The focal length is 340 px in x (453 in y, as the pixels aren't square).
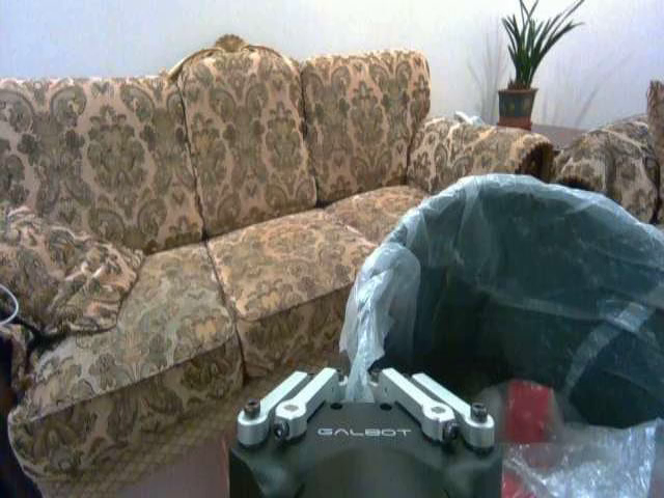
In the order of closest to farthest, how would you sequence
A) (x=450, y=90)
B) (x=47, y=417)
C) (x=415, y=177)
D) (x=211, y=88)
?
(x=47, y=417) < (x=211, y=88) < (x=415, y=177) < (x=450, y=90)

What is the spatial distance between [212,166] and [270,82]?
0.387 metres

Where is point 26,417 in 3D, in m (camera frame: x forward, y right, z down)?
(0.789, -0.722, 0.293)

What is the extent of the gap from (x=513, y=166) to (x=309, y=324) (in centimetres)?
99.4

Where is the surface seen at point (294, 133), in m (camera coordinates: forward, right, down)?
(1.593, -0.194, -0.416)

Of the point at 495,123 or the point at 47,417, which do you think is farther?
the point at 495,123

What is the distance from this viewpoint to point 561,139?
6.829ft

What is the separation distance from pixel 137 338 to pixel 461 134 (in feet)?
4.937

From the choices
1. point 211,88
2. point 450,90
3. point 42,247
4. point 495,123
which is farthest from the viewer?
point 495,123

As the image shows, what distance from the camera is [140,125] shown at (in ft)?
4.305

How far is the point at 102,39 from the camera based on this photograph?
1.437 m

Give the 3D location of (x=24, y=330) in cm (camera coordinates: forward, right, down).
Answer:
(86.4, -79.8, 15.4)

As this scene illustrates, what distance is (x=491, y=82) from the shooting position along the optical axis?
8.471 feet

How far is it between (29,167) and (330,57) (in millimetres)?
1248

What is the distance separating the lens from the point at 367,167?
5.742ft

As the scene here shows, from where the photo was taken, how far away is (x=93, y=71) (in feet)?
4.750

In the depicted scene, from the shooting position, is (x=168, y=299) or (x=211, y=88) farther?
(x=211, y=88)

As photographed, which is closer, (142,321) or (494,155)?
(142,321)

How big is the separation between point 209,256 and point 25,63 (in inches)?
36.43

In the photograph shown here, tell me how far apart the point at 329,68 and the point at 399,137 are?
46.7 cm

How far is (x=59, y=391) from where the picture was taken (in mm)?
817

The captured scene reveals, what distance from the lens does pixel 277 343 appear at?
3.352ft

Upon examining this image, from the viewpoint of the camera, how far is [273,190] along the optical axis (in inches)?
61.34
